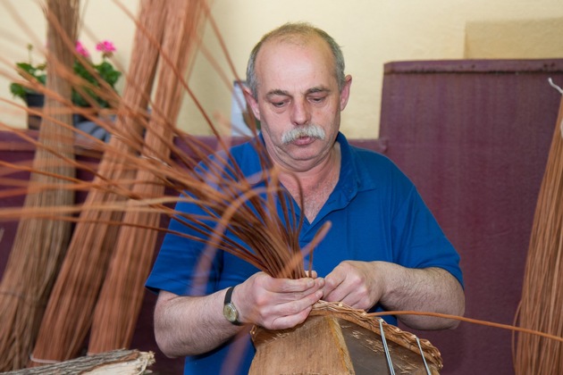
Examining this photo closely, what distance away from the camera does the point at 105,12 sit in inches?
131

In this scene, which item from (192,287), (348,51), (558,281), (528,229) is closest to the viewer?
(192,287)

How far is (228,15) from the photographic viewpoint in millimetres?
3152

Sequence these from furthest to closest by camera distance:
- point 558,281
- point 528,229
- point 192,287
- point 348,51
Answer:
point 348,51 > point 528,229 > point 558,281 > point 192,287

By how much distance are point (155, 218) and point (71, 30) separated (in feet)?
2.17

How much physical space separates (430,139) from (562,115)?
52 cm

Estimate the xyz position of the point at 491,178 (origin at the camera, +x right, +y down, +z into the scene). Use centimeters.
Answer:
(66, -3, 242)

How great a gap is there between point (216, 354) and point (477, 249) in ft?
3.88

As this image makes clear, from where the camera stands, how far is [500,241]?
2.42 meters

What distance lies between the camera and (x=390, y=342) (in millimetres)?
1149

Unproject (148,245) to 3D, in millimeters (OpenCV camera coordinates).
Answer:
(-428, 186, 2506)

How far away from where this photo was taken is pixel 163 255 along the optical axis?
4.86 ft

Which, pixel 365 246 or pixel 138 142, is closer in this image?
pixel 138 142

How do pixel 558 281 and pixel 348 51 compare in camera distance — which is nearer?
pixel 558 281

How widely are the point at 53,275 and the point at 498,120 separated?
1519mm

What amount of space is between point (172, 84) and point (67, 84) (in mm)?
357

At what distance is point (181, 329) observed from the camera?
1398 millimetres

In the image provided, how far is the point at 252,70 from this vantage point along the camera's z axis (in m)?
1.56

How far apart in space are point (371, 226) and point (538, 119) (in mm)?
1034

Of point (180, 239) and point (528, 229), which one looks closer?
point (180, 239)

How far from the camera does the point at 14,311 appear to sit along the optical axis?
251cm

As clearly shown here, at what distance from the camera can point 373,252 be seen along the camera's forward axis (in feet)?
5.10

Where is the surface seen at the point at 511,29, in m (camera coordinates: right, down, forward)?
(0.82, -0.56, 2.77)
